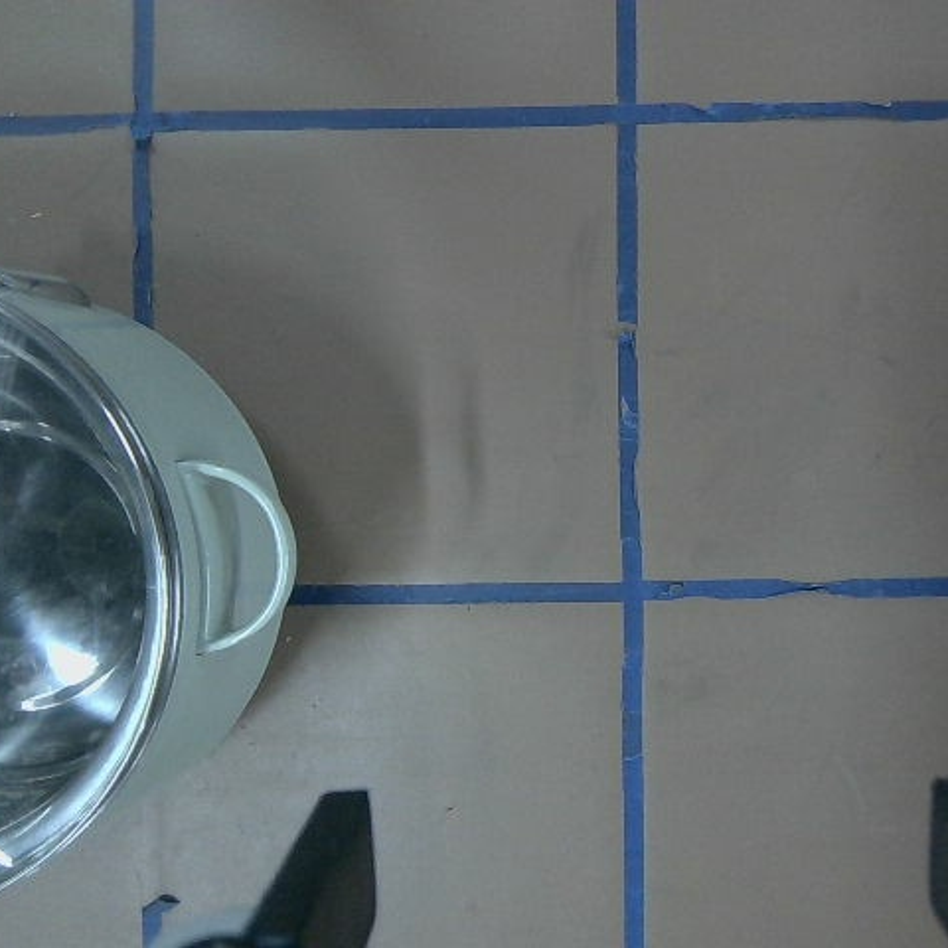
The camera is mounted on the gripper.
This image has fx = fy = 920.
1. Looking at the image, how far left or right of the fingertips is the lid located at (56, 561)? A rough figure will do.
25 cm left, roughly.
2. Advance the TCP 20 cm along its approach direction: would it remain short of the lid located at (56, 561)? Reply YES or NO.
YES
